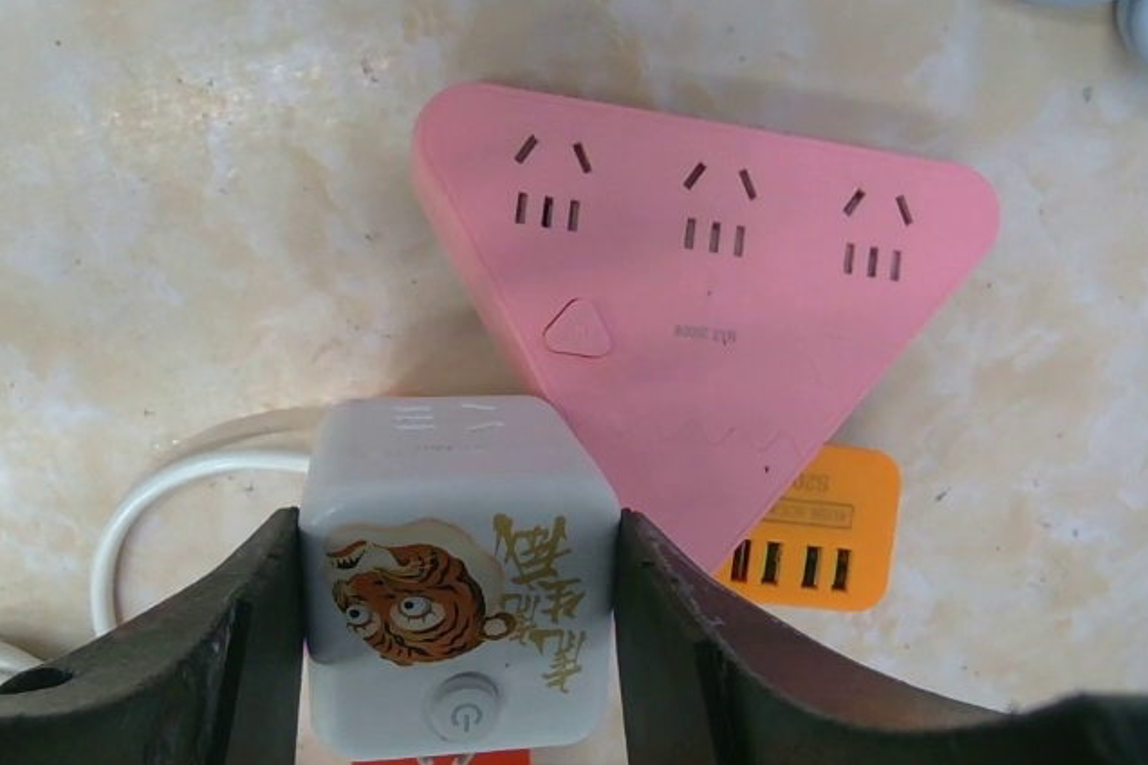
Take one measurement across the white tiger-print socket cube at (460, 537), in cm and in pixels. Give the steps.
Physical span ≈ 7.1 cm
Edge pixels: (453, 398), (471, 752)
Apparent span = √((471 − 453)² + (752 − 398)²) = 354 px
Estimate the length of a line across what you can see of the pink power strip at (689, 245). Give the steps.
Physical span ≈ 11.8 cm
Edge pixels: (502, 87), (863, 392)
Apparent span = √((863 − 502)² + (392 − 87)²) = 473 px
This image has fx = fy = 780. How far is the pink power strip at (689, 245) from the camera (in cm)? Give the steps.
Distance from the camera = focal length × physical span / apparent span = 780 × 11.8 / 473 = 19.5 cm
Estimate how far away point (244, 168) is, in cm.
21.5
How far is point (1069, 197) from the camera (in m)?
0.229
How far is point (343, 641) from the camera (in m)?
0.135
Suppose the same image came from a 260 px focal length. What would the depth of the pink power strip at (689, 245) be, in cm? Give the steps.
Distance from the camera = focal length × physical span / apparent span = 260 × 11.8 / 473 = 6.5 cm
